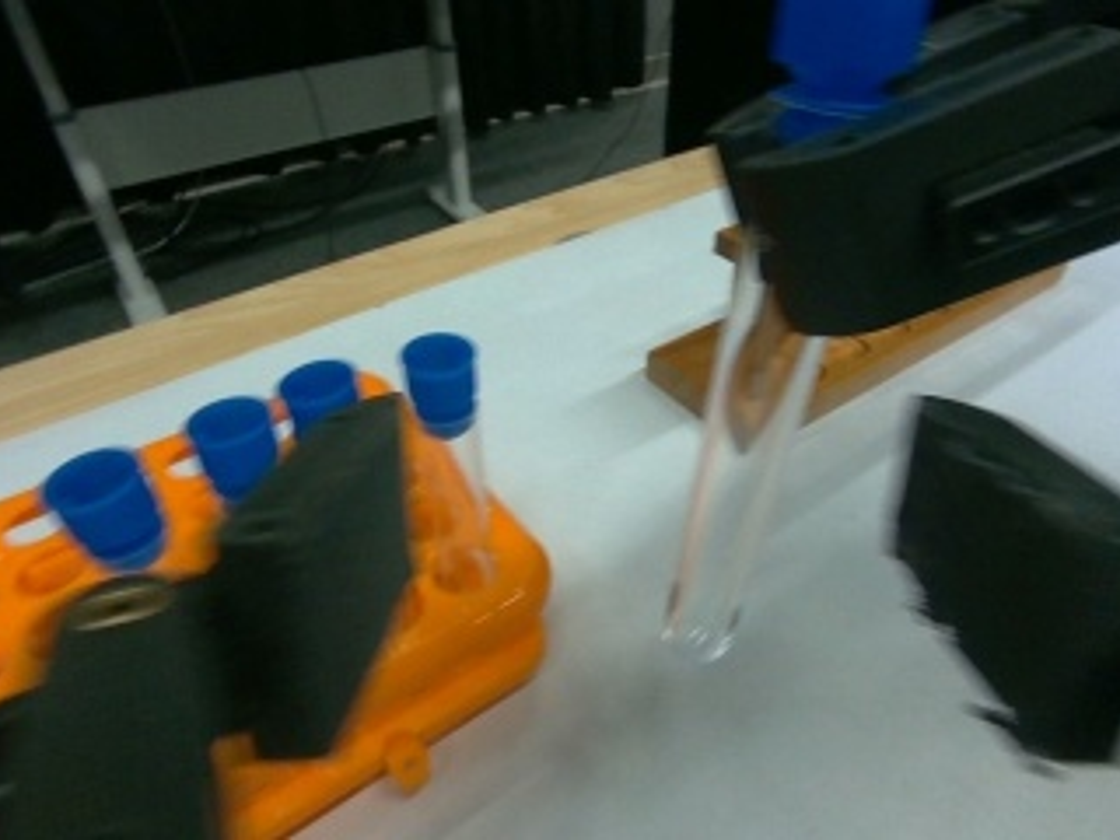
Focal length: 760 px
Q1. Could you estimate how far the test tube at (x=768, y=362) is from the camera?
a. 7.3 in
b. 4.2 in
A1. b

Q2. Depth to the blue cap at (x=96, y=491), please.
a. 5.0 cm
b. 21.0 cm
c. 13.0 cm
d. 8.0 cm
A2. c

